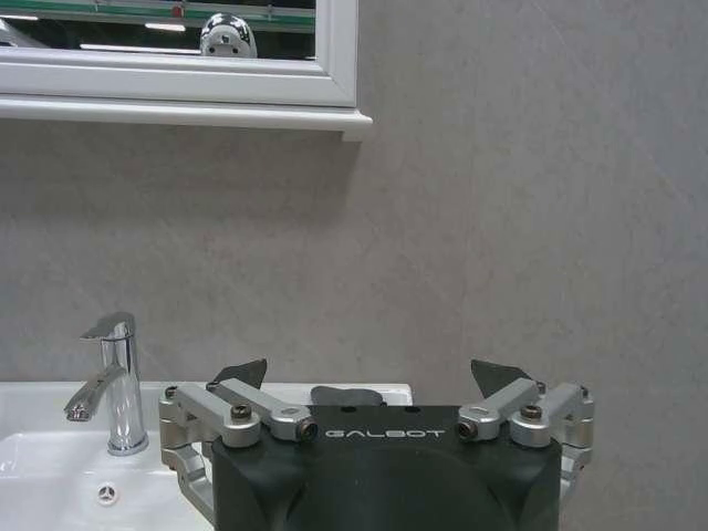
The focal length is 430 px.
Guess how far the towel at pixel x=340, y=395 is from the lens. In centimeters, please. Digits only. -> 60.7
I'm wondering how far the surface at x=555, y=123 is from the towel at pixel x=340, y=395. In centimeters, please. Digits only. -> 50.4
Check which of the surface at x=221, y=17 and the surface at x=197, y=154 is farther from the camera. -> surface at x=197, y=154
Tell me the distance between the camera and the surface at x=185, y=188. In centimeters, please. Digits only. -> 60.4
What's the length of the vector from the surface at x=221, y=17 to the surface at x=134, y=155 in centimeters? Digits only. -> 22.2
